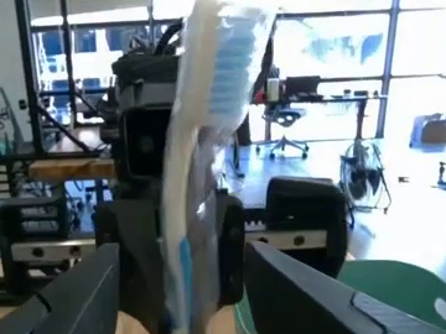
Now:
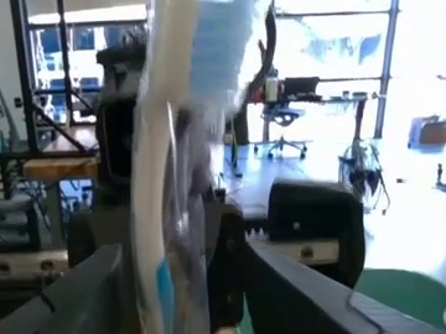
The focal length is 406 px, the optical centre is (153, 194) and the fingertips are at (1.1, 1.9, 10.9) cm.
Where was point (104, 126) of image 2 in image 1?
[125, 132]
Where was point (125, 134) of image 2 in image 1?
[142, 138]
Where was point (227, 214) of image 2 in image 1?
[231, 205]
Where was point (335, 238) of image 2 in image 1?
[324, 228]
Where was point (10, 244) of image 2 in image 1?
[40, 233]
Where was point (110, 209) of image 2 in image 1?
[131, 201]
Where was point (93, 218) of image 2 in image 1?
[116, 209]
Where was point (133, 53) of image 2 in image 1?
[149, 66]
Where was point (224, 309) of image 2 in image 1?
[228, 286]
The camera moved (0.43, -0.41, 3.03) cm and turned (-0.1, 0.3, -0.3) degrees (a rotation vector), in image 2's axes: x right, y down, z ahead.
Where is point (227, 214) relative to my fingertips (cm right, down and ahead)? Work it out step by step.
Match in image 1: (231, 205)
Lens distortion: small
With the camera's turn undone = (231, 205) rotated by (0.1, -0.3, 0.3) degrees = (229, 205)
Parallax in y = 205 − 214 = -9 px, too small to triangulate
Estimated depth ≈ 16.6 cm
Right of the camera = (x − centre x) × depth / focal length = (227 − 153) × 16.6 / 406 = 3.0 cm
Down from the camera = (y − centre y) × depth / focal length = (214 − 194) × 16.6 / 406 = 0.8 cm
From the fingertips = (right, down, depth) − fingertips = (3.0, 0.8, 16.6) − (1.1, 1.9, 10.9) = (1.9, -1.1, 5.7) cm
Is that point where the fingertips would close? no
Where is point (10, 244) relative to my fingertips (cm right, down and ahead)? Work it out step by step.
Match in image 1: (40, 233)
Lens distortion: small
With the camera's turn undone = (40, 233) rotated by (0.1, -0.3, 0.3) degrees = (38, 232)
Parallax in x = 38 − 10 = 28 px
Pixels from centre = 38 − 153 = -115 px
Depth = (focal length × move right − pixels from centre × move ahead) / parallax = (406 × 0.43 − (-115) × 3.03) / 28 = (174.58 − (-348.45)) / 28 = 523.03 / 28 = 18.7 cm
Right of the camera = (x − centre x) × depth / focal length = (10 − 153) × 18.7 / 406 = -6.6 cm
Down from the camera = (y − centre y) × depth / focal length = (244 − 194) × 18.7 / 406 = 2.3 cm
From the fingertips = (right, down, depth) − fingertips = (-6.6, 2.3, 18.7) − (1.1, 1.9, 10.9) = (-7.7, 0.4, 7.8) cm
Is that point where the fingertips would close? no
